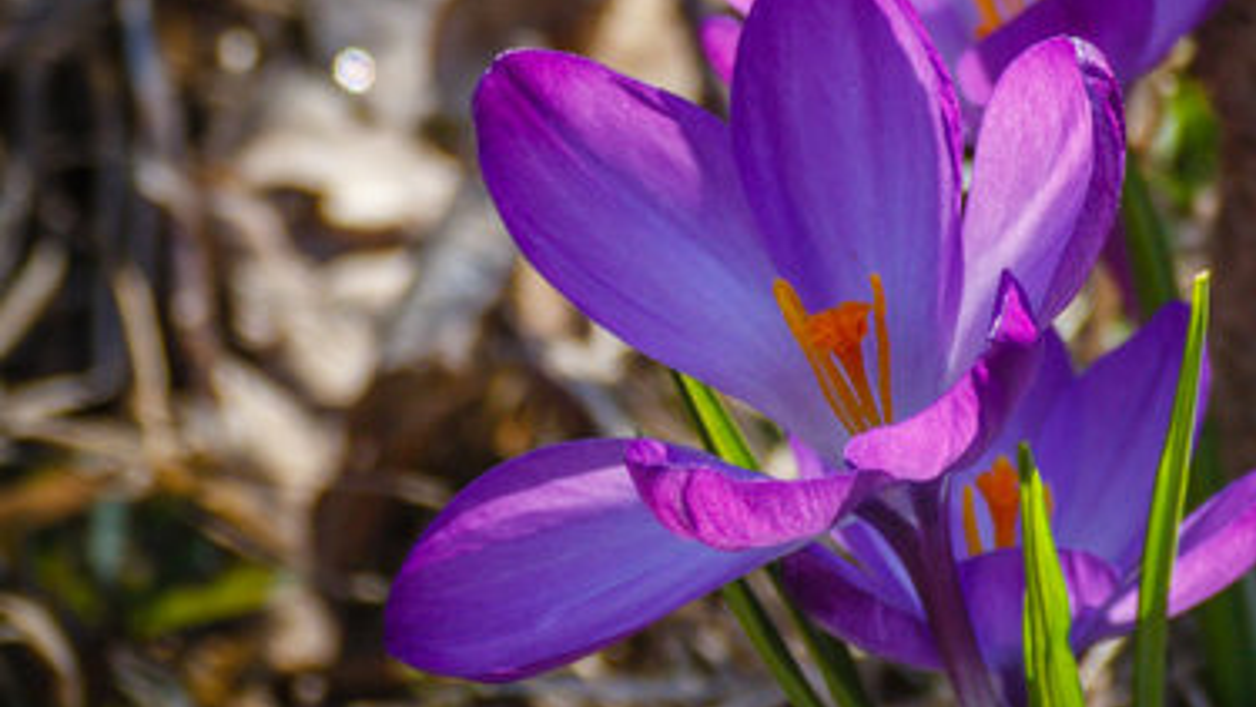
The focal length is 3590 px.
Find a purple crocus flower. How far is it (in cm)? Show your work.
Position in the image: (765, 303)
Edge pixels: (410, 658), (1039, 41)
Apparent span = √((1039 - 410)² + (658 - 41)²) = 881 px
Actual span ≈ 6.2 cm
Distance from the camera = focal length · actual span / apparent span = 3590 · 6.2 / 881 = 25.3 cm
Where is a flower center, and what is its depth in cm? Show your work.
Position in the image: (845, 353)
Edge pixels: (788, 283), (879, 423)
Apparent span = √((879 - 788)² + (423 - 283)²) = 167 px
Actual span ≈ 1.2 cm
Distance from the camera = focal length · actual span / apparent span = 3590 · 1.2 / 167 = 25.8 cm
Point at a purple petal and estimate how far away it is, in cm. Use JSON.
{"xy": [852, 159], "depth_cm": 25.4}
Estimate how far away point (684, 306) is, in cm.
25.8
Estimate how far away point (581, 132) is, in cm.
25.4
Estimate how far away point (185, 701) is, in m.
0.37
